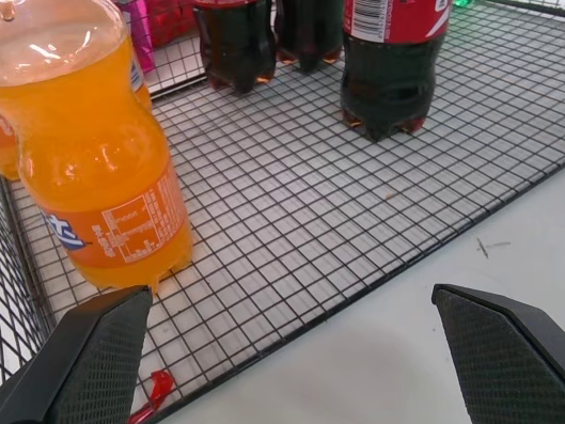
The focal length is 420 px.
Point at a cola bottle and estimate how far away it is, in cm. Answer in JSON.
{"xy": [393, 36], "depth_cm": 22.5}
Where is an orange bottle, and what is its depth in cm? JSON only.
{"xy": [48, 61], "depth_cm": 13.5}
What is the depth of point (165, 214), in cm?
18.6
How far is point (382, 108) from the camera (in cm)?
25.7
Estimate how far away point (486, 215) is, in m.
0.22
